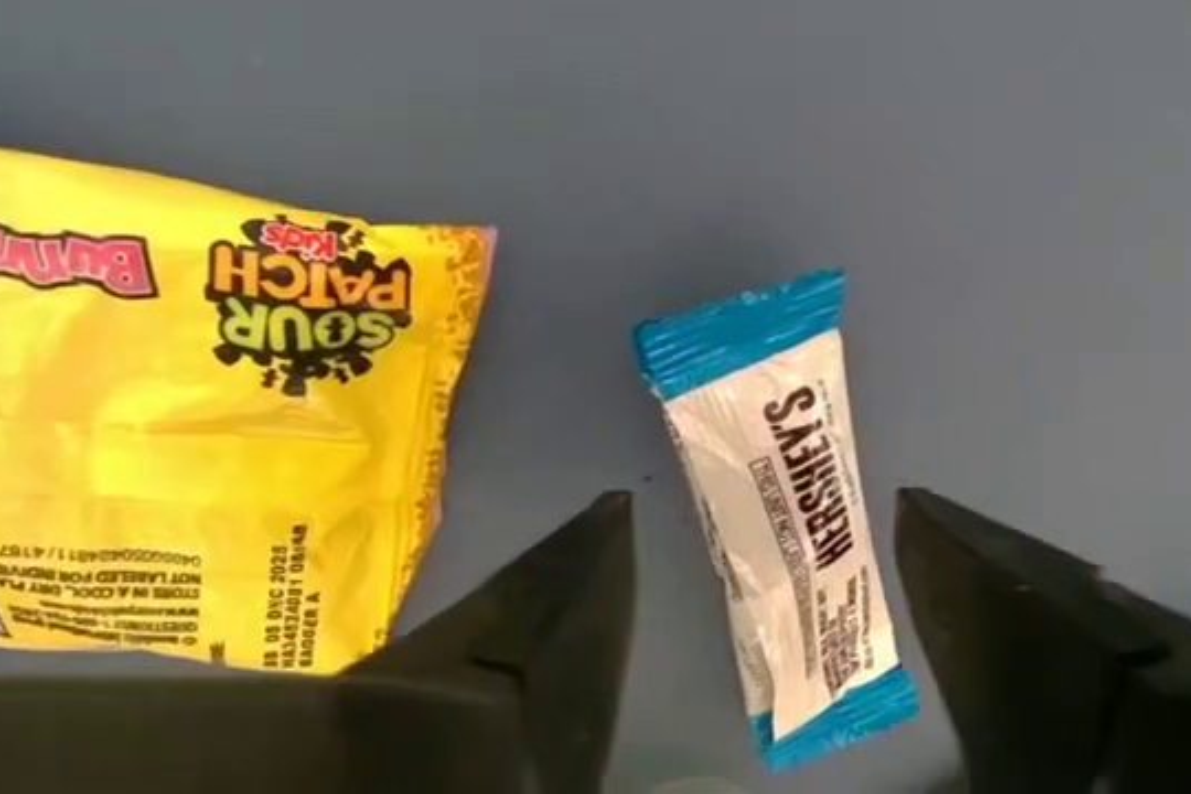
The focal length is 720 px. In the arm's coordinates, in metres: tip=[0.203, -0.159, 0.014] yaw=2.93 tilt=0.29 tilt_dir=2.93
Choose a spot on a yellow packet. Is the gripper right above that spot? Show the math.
Yellow packet: at (230, 444)
Going straight down, the gripper lands at: (723, 476)
Error right in the picture ≈ -0.071 m
Error up in the picture ≈ 0.020 m
Picture right, in the arm's axes = (cos(yaw), sin(yaw)) = (cos(2.93), sin(2.93)) = (-0.978, 0.210)
Picture up, in the arm's axes = (-sin(yaw), cos(yaw)) = (-0.210, -0.978)
Move = error right × picture right + error up × picture up = -0.071 × (-0.978, 0.210) + 0.020 × (-0.210, -0.978) = (0.065, -0.034) m
New position = tip + move = (0.203, -0.159) + (0.065, -0.034) = (0.268, -0.193) m
Distance to move = √(0.065² + (-0.034)²) = 0.073 m
Lined up (within 0.02 m)? 0.073 ≥ 0.02, so no
